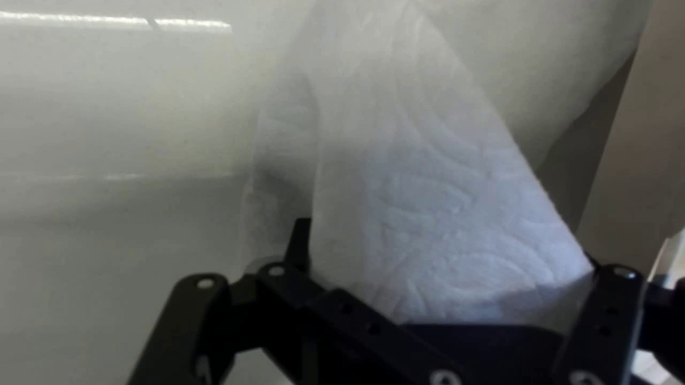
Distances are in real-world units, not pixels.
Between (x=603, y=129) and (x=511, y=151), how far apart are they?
0.309 feet

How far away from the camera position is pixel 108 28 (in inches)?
5.17

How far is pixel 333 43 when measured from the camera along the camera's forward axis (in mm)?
142

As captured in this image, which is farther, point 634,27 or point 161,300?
point 161,300

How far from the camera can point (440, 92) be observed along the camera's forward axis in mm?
134

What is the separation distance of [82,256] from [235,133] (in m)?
0.09

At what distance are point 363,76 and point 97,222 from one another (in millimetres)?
126

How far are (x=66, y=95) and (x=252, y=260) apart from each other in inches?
3.79

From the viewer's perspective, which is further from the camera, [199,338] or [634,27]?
[634,27]

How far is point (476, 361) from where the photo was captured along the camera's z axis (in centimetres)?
8.3

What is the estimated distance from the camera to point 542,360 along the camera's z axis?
0.274 feet

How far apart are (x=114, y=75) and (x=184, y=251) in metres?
0.08

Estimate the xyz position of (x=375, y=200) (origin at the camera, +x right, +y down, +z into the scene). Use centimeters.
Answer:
(1.0, 0.2, 13.0)

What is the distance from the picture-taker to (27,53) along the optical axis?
0.13 metres

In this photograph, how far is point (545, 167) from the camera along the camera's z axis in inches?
7.62

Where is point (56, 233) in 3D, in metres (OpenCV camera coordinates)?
(-0.121, 0.016, 0.165)

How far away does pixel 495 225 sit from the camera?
12.2 cm

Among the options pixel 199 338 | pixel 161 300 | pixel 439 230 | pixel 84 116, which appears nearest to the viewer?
pixel 199 338

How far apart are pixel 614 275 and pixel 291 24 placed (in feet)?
0.43

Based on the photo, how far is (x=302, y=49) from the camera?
0.475ft

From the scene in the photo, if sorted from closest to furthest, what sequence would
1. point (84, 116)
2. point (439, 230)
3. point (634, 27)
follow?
point (439, 230)
point (84, 116)
point (634, 27)

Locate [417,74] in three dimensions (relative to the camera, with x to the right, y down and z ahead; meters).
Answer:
(0.025, -0.042, 0.137)

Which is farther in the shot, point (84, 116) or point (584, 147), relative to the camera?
point (584, 147)
